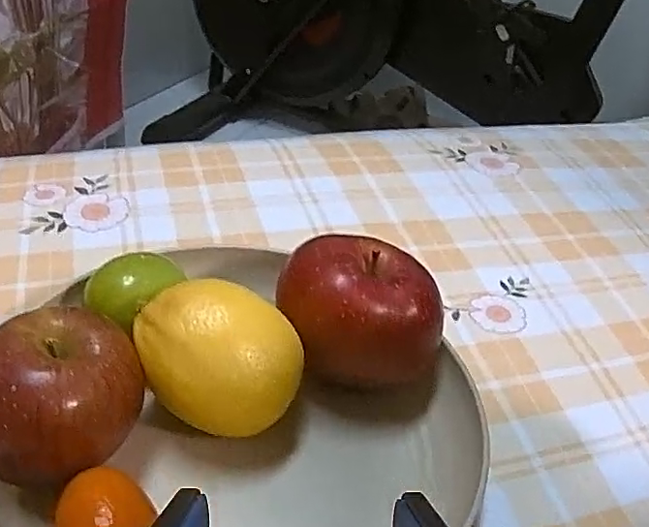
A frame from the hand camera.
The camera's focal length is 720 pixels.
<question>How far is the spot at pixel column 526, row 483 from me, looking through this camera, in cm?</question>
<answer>27.9</answer>
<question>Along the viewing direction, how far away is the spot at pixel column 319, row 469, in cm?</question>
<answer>26.9</answer>
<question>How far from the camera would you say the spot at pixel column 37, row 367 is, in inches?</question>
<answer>8.7</answer>
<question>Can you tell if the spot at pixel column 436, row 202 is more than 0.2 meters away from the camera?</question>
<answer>Yes.</answer>
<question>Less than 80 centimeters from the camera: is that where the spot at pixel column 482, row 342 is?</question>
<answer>Yes.</answer>
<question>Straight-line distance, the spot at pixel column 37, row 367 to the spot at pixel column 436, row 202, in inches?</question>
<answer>11.1</answer>
